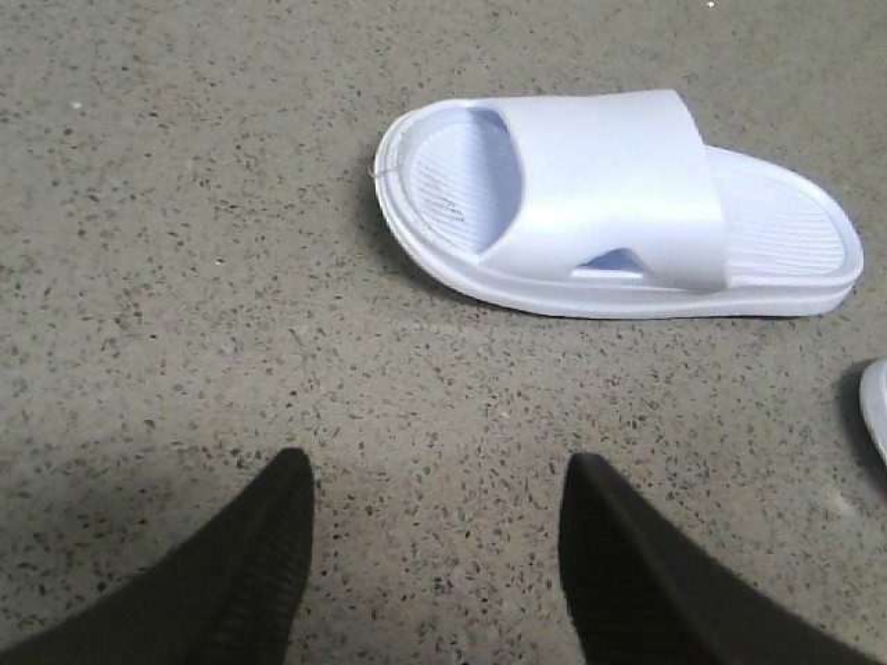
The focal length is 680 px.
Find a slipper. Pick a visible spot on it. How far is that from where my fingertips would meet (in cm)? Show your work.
Where the fingertips would meet: pixel (441, 499), depth ≈ 11.6 cm
Slipper: pixel (559, 207), depth ≈ 24.1 cm
Ahead = object depth - fingertip depth = 24.1 - 11.6 = 12.5 cm
Right of the fingertips ≈ 4.1 cm
Down from the fingertips ≈ -6.8 cm
Straight-line distance = √(ahead² + right² + down²) = √(12.5² + 4.1² + (-6.8)²) = 14.8 cm
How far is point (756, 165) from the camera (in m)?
0.320
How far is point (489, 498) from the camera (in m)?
0.230
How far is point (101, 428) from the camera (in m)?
0.198
